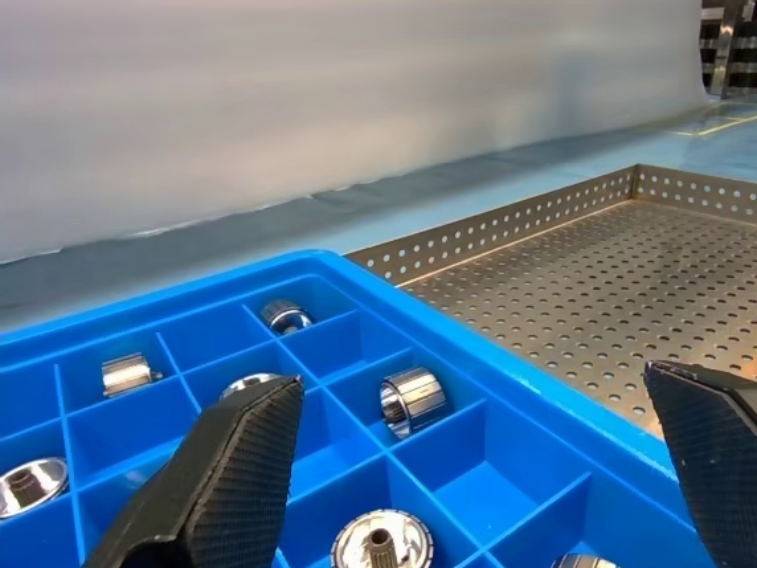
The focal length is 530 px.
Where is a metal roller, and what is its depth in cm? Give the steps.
Pixel: (413, 400)
Edges: (383, 413), (440, 385)
Apparent size = √((440 - 383)² + (413 - 385)²) = 64 px
True size ≈ 3.0 cm
Depth = focal length × true size / apparent size = 530 × 3.0 / 64 = 24.8 cm
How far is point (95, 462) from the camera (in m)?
0.236
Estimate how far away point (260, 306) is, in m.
0.322
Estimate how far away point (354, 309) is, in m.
0.307
